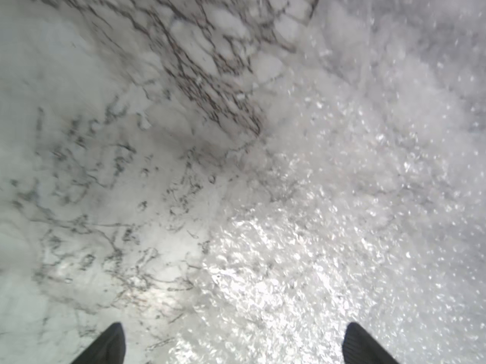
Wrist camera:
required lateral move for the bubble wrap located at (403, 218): right
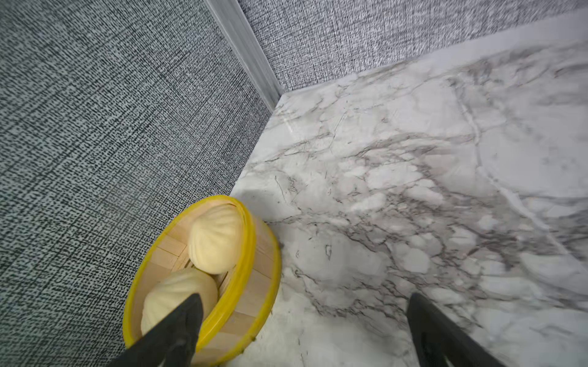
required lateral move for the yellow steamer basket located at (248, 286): left
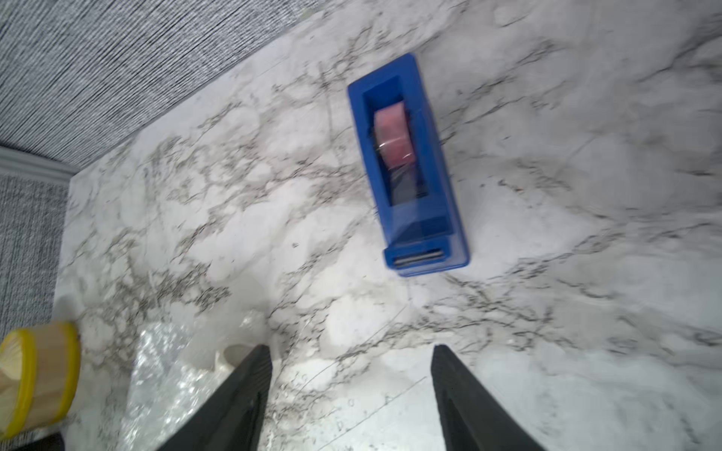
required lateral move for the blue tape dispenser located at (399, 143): right
